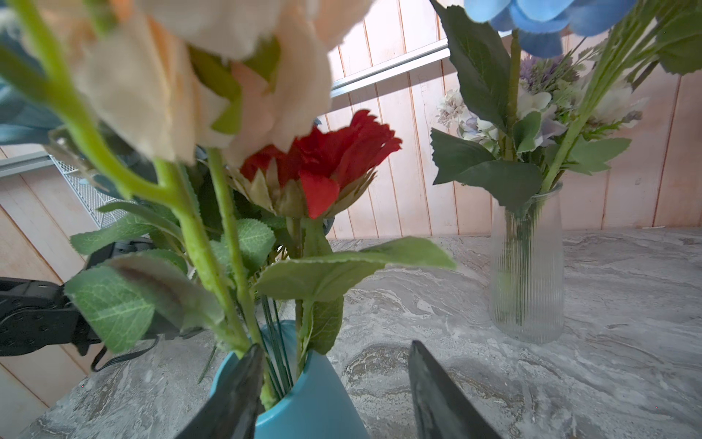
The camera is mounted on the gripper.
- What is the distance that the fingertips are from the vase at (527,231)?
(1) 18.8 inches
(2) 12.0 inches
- (2) 12.0 inches
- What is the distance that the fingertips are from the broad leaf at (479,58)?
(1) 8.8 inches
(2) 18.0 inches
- (1) 8.8 inches
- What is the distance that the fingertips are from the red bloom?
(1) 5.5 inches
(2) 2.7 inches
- (2) 2.7 inches
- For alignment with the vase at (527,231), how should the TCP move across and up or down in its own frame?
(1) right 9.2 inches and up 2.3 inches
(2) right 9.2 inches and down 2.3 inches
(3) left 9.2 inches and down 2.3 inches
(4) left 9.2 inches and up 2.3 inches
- (2) right 9.2 inches and down 2.3 inches
